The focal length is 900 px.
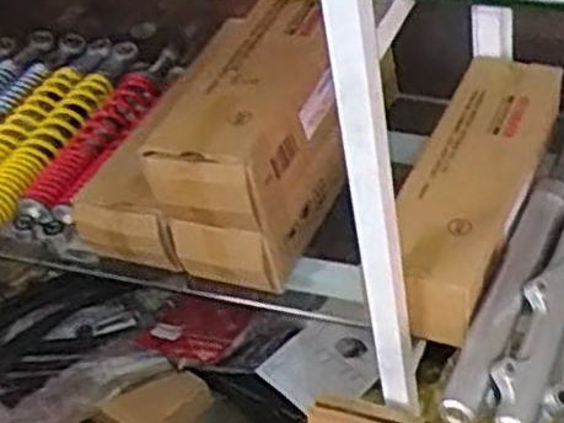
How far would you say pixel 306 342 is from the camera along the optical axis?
1.25 meters

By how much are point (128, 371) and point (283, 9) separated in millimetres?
548

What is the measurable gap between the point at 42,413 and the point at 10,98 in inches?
16.52

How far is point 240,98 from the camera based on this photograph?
0.89m

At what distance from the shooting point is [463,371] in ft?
2.45

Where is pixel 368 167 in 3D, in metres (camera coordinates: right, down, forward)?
(0.065, -0.033, 0.686)

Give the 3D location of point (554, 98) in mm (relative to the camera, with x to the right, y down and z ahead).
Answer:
(288, -120, 931)

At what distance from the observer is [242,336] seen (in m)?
1.24

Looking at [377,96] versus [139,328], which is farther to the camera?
[139,328]

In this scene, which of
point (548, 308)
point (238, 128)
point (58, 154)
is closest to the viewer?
point (548, 308)

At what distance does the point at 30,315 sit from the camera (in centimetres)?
136.5

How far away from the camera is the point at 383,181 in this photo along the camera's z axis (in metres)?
0.70

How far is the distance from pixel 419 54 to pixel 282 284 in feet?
1.23

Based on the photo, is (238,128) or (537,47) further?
(537,47)

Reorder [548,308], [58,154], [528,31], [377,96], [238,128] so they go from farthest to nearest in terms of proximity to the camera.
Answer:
[58,154]
[528,31]
[238,128]
[548,308]
[377,96]

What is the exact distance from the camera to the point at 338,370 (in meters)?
1.22

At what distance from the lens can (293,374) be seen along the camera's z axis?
1.24 meters

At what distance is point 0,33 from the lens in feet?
4.44

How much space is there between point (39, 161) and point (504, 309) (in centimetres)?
57.9

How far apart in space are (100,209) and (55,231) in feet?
0.28

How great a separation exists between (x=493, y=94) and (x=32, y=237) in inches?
20.16

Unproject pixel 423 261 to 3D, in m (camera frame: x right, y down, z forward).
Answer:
(0.127, 0.045, 0.805)
